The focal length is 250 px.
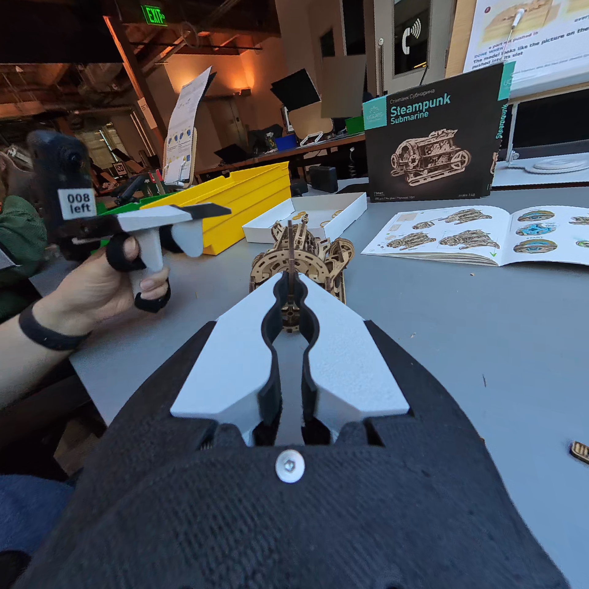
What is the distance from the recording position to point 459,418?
0.06 m

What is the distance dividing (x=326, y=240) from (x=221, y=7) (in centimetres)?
642.0

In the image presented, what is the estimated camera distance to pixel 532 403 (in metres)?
0.15

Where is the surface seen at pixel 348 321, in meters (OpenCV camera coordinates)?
(0.021, 0.010, 0.095)

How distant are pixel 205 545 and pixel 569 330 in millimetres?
259

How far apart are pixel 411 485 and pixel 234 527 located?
3.3cm

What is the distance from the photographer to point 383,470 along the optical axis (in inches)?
1.94

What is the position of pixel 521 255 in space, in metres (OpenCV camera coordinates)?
(0.229, -0.039, 0.250)

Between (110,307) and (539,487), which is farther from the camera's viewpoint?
(110,307)

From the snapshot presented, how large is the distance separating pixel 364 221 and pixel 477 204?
172mm

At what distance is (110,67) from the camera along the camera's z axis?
483.4cm

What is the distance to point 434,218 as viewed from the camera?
36.3cm

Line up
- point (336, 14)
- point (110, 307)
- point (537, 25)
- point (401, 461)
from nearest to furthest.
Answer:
point (401, 461)
point (110, 307)
point (537, 25)
point (336, 14)

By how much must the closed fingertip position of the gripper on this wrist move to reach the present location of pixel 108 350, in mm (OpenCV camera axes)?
(-224, 81, 146)

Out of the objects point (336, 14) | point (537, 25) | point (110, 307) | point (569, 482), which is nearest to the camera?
point (569, 482)

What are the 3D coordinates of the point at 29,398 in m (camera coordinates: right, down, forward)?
(-0.387, 0.152, 0.361)

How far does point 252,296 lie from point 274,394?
0.159ft

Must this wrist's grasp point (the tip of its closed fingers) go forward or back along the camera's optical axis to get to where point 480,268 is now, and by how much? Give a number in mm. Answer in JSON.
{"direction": "forward", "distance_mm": 109}

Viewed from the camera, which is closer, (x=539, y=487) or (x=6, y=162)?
(x=539, y=487)

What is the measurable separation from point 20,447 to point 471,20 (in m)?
0.88

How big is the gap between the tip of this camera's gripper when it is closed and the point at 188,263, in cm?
38.9

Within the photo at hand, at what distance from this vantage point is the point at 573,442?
0.13 m

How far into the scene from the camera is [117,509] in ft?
0.15

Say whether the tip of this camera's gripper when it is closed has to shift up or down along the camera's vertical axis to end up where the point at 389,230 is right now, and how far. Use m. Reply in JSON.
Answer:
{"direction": "up", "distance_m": 0.087}

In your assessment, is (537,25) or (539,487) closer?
(539,487)

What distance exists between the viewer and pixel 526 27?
33.5 cm

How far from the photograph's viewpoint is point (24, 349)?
0.857 ft
